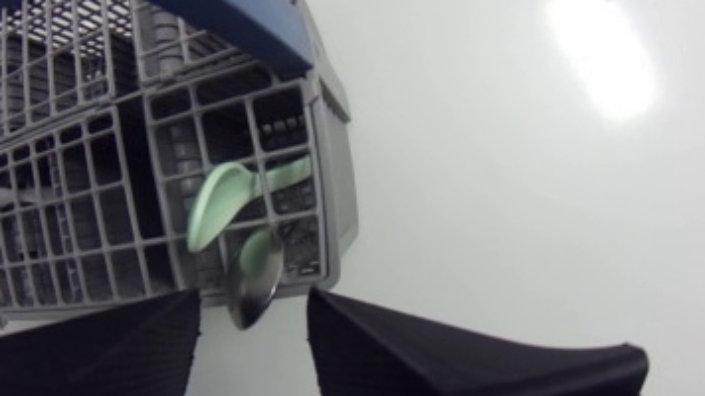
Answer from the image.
> Quick one: depth of pixel (567, 181)? Roughly is fine.
24 cm
> Estimate the camera's range to pixel (389, 26). Roughly is fine.
24 cm
> distance camera pixel (549, 204)
Roughly is fine.
24 cm
> Tell me the distance between the camera and pixel (628, 210). Roughly is fine.
23 cm
> What's the depth to pixel (553, 26)? Roughly is fine.
23 cm
> What's the z-distance of pixel (531, 70) from the camera? Roughly is fine.
24 cm
> what depth is pixel (612, 238) at
Roughly is fine.
23 cm
